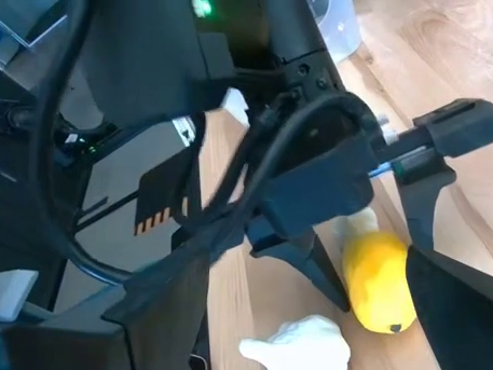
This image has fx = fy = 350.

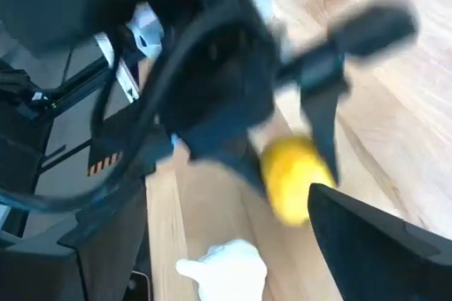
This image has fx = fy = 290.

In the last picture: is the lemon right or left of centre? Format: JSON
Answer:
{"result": "right"}
